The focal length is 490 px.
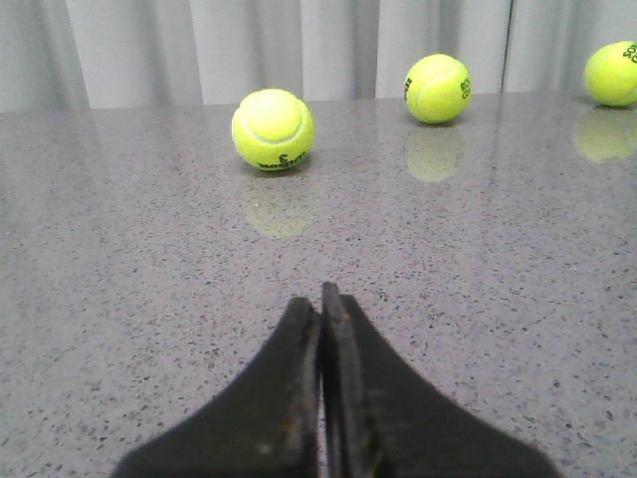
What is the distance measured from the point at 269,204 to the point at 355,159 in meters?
0.111

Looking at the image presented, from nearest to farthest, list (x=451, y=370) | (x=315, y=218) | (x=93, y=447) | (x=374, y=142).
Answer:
(x=93, y=447) < (x=451, y=370) < (x=315, y=218) < (x=374, y=142)

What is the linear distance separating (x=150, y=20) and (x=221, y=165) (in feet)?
1.018

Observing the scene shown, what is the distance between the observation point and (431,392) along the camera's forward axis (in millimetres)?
75

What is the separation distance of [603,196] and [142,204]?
12.92 inches

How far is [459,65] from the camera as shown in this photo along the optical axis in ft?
1.599

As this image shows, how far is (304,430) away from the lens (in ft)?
0.221

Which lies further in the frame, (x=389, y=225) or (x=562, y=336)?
(x=389, y=225)

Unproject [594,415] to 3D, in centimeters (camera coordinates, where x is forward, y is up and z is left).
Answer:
(17.8, -7.2, -10.0)

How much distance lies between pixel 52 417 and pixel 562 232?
28.0cm

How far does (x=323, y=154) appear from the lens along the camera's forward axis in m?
0.447

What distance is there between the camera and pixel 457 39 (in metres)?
0.607

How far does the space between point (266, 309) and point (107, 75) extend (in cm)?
52.7

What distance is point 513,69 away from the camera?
61.2 cm

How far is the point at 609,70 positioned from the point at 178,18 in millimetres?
500

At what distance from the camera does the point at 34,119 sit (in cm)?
62.6

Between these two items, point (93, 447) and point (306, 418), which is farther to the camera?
point (93, 447)

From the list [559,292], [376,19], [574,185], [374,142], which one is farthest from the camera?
[376,19]

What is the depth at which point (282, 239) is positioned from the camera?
1.008ft

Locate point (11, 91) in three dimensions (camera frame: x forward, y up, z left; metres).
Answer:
(0.657, 0.168, 0.412)

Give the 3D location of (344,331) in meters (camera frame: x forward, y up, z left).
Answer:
(0.097, -0.023, -0.005)

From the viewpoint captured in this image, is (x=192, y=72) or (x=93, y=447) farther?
(x=192, y=72)

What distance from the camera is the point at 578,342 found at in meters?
0.212
